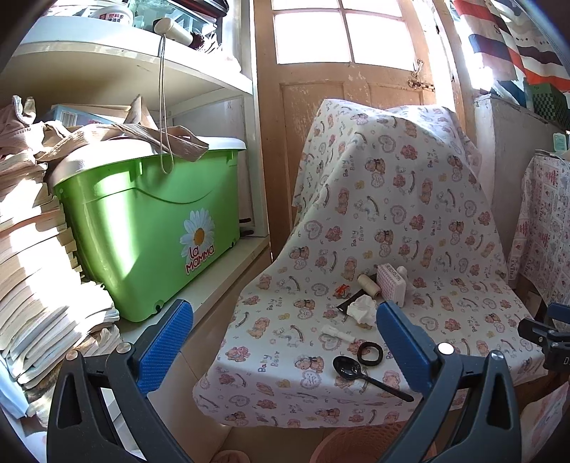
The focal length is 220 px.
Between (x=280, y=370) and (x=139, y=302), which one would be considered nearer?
(x=280, y=370)

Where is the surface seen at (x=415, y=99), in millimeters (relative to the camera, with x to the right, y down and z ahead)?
(494, -519, 586)

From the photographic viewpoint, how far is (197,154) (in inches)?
10.95

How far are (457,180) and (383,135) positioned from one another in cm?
16.8

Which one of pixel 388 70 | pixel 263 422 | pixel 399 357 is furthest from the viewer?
pixel 388 70

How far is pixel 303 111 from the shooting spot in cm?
66.2

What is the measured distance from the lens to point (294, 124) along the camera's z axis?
68.3 cm

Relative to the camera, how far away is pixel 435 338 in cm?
24.1

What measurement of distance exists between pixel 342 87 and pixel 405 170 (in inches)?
19.39

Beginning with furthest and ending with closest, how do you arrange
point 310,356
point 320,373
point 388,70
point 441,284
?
1. point 388,70
2. point 441,284
3. point 310,356
4. point 320,373

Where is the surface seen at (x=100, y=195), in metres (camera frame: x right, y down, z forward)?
(-0.219, -0.051, 0.191)

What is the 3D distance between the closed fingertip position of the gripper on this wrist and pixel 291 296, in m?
0.269

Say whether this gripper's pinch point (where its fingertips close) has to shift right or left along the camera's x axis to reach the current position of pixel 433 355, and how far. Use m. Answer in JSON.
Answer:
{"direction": "right", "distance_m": 0.054}

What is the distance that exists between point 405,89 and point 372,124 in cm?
49.2

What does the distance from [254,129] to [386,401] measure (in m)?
0.622

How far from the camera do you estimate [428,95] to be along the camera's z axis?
0.561 meters

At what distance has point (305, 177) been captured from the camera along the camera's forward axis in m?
0.568

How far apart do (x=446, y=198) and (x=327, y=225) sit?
24.6 centimetres

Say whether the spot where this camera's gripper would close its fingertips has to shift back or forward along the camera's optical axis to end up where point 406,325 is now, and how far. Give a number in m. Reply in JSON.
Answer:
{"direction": "back", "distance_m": 0.055}

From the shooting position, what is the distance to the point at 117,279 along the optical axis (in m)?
0.239

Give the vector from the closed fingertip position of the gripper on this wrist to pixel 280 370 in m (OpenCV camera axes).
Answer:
(-0.004, 0.131, 0.107)

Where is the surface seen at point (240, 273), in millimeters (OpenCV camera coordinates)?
(-97, 81, 480)

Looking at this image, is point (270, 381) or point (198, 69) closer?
point (270, 381)

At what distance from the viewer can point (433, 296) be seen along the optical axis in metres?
0.331

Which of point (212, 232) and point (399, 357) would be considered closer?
point (399, 357)

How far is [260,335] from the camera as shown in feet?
0.986

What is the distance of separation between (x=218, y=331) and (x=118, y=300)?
20.3 centimetres
